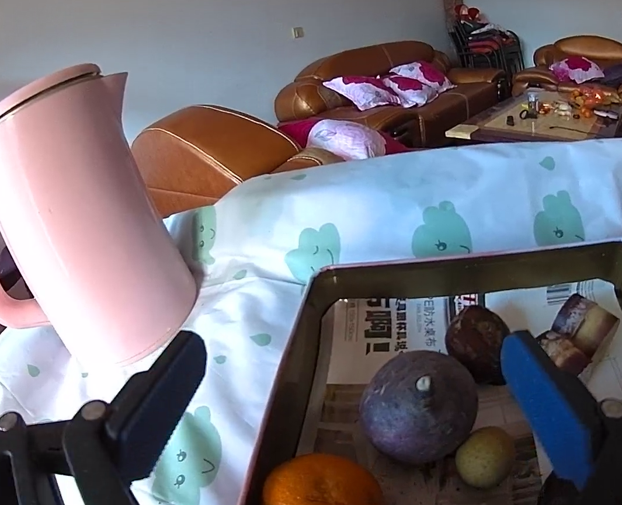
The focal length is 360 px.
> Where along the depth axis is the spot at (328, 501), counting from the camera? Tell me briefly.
Depth: 0.10 m.
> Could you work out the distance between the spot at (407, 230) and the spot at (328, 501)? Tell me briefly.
roughly 0.20 m
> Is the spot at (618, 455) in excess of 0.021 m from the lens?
Yep.
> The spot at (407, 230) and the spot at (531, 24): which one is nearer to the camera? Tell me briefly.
The spot at (407, 230), it seems.
